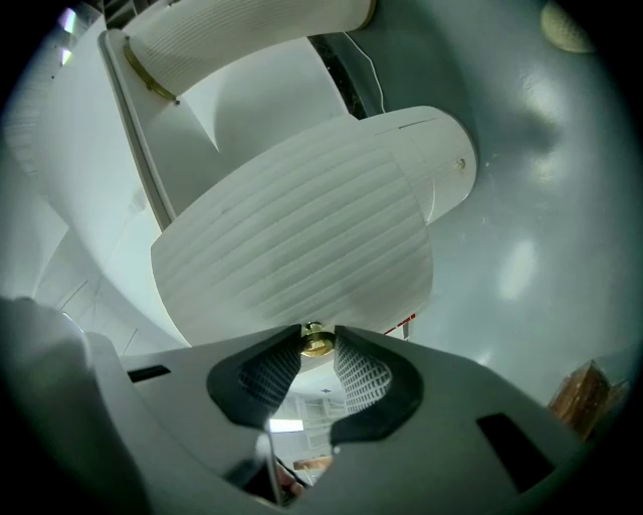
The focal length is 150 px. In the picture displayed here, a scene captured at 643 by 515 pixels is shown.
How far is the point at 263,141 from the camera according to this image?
0.592 m

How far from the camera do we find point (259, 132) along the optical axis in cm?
56.7

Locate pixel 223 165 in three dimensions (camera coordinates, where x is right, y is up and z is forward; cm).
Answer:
(-47.0, 43.5, 59.4)

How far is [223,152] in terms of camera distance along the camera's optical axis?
22.31 inches

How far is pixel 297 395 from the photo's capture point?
7.940 ft

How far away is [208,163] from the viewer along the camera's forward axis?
567mm

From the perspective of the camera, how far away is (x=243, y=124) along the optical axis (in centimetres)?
52.7

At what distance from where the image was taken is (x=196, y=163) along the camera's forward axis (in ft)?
1.795

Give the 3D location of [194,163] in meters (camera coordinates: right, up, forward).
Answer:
(-0.620, 0.452, 0.544)

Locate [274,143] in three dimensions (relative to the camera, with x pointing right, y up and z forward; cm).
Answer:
(-22.0, 53.3, 60.7)

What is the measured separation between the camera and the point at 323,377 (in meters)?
2.038

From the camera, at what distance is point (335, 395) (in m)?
2.818
